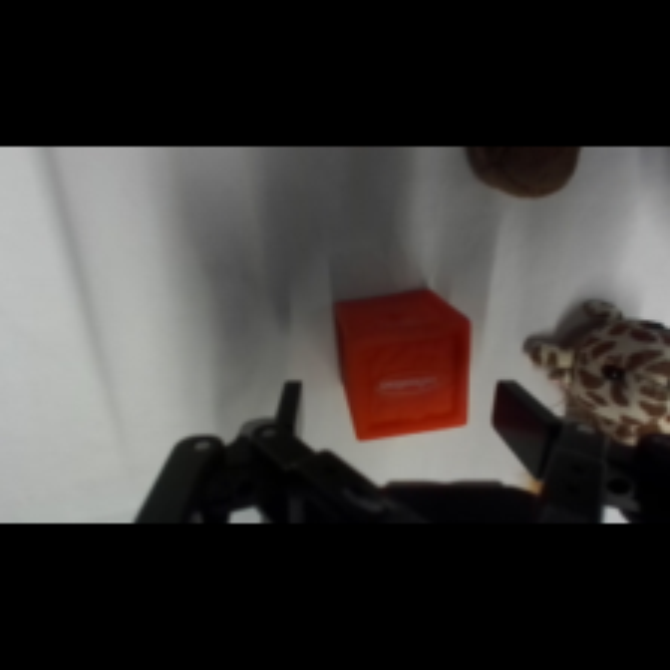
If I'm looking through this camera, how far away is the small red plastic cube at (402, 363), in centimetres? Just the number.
15.8
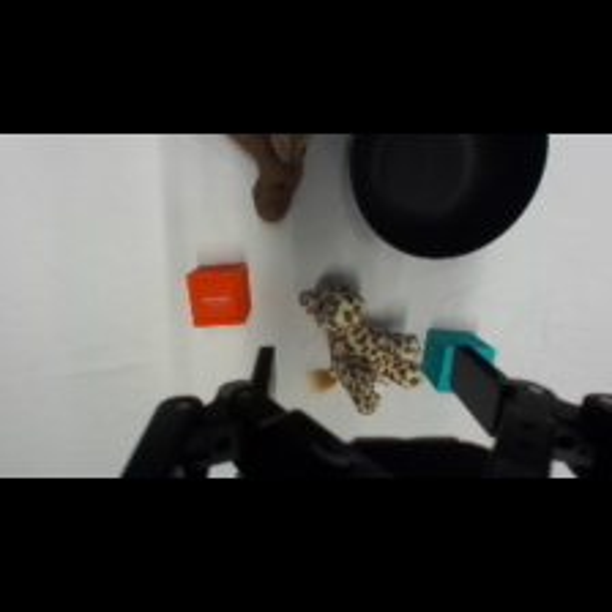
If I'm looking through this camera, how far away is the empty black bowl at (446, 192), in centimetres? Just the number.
36.0
